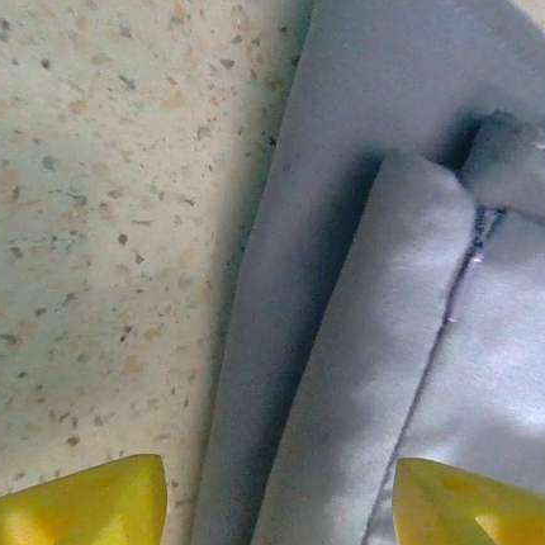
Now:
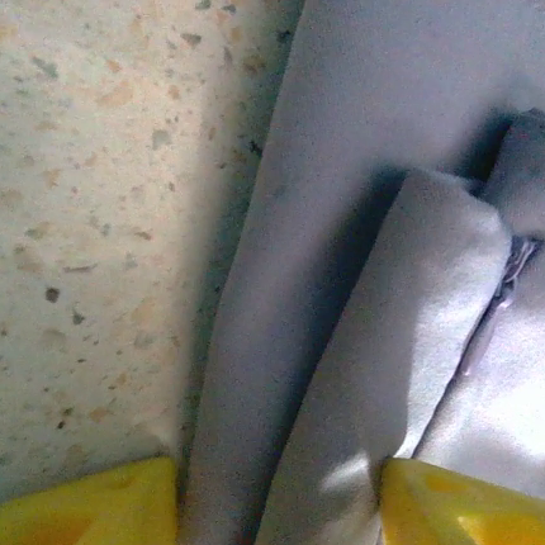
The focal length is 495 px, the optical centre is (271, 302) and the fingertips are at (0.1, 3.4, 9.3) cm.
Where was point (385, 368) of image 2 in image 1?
[378, 311]
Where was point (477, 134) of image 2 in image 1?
[450, 133]
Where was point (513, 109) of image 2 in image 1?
[484, 112]
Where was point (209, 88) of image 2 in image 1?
[239, 97]
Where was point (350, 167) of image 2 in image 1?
[342, 149]
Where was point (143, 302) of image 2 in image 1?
[187, 251]
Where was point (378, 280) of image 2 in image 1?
[368, 237]
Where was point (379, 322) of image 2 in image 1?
[371, 272]
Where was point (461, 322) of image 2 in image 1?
[441, 272]
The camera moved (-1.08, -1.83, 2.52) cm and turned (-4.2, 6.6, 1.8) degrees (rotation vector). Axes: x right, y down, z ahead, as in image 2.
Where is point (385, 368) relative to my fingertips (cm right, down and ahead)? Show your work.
In image 1: (378, 311)
Lens distortion: small
Corrected for the turn = (378, 311) rotated by (4.2, -6.6, -1.8) degrees = (319, 272)
Shift in y = 272 - 368 = -96 px
Pixels from centre = 272 - 302 = -30 px
Depth = (focal length * move down - pixels from centre * move ahead) / shift = (495 * (-1.83) - (-30) * 2.52) / (-96) = (-905.85 - (-75.6)) / (-96) = -830.25 / (-96) = 8.6 cm
Right of the camera = (x - centre x) * depth / focal length = (385 - 271) * 8.6 / 495 = 2.0 cm
Down from the camera = (y - centre y) * depth / focal length = (368 - 302) * 8.6 / 495 = 1.1 cm
Offset = (right, down, depth) - fingertips = (2.0, 1.1, 8.6) - (0.1, 3.4, 9.3) = (1.9, -2.3, -0.7) cm
Would the fingertips close on that exact spot? no
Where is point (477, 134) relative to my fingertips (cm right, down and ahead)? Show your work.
In image 1: (450, 133)
Lens distortion: small
Corrected for the turn = (450, 133) rotated by (4.2, -6.6, -1.8) degrees = (386, 93)
Shift in x = 386 - 477 = -91 px
Pixels from centre = 386 - 271 = 115 px
Depth = (focal length * move right - pixels from centre * move ahead) / shift = (495 * (-1.08) - 115 * 2.52) / (-91) = (-534.6 - 289.8) / (-91) = -824.4 / (-91) = 9.1 cm
Right of the camera = (x - centre x) * depth / focal length = (477 - 271) * 9.1 / 495 = 3.8 cm
Down from the camera = (y - centre y) * depth / focal length = (134 - 302) * 9.1 / 495 = -3.1 cm
Offset = (right, down, depth) - fingertips = (3.8, -3.1, 9.1) - (0.1, 3.4, 9.3) = (3.7, -6.5, -0.2) cm
Would the fingertips close on that exact spot? no
